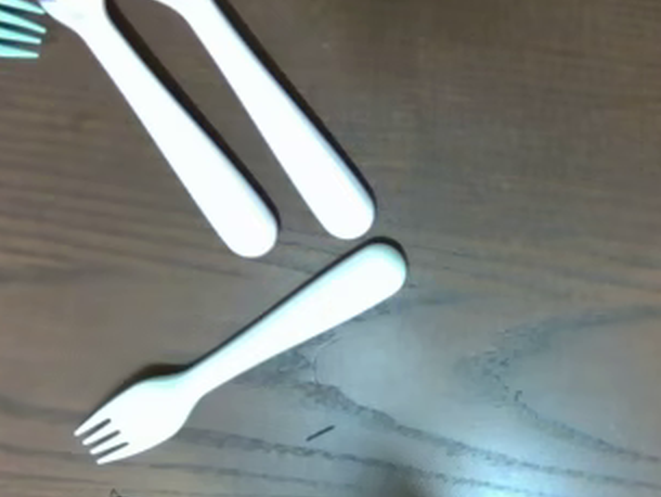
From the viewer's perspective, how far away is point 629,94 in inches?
10.53

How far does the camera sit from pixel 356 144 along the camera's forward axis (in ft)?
0.942

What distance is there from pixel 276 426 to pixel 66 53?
16.9 cm

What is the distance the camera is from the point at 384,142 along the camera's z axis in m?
0.285

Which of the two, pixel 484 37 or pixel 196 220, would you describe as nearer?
pixel 484 37

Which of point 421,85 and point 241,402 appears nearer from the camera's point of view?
point 421,85

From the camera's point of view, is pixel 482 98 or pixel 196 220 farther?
pixel 196 220

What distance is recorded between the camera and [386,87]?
0.281 meters

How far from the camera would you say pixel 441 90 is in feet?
0.914

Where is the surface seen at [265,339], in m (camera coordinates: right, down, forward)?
(-0.026, 0.038, 0.305)

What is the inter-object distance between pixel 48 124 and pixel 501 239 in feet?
0.601

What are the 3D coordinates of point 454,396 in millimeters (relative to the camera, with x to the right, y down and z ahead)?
(54, 64, 299)

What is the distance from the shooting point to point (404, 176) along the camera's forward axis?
0.286 meters

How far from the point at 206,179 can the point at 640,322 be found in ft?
0.616

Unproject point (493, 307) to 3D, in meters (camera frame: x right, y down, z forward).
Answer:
(0.068, 0.025, 0.290)

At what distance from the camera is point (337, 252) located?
29.6 centimetres

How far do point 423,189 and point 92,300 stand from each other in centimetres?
14.4

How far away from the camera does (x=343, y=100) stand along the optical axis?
285mm

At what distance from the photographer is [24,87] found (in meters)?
0.302

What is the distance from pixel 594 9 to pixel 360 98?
0.321 ft

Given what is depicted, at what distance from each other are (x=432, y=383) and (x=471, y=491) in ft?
0.180
